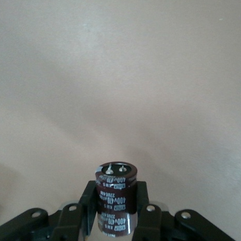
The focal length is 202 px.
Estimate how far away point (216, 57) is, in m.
0.231
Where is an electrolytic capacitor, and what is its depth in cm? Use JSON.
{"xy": [115, 178], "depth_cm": 13.4}
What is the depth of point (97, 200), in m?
0.151
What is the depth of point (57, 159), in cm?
26.1
